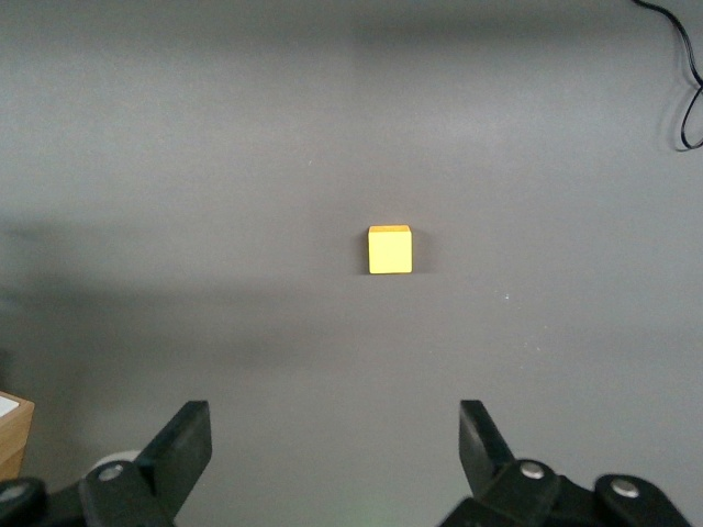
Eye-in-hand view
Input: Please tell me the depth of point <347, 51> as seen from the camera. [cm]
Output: 50.4 cm
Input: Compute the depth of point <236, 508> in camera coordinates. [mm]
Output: 658 mm
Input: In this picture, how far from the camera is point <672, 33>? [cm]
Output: 48.2 cm
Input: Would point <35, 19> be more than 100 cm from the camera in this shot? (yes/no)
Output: no
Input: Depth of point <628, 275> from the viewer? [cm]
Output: 54.6 cm
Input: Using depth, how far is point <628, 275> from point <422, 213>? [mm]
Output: 280 mm
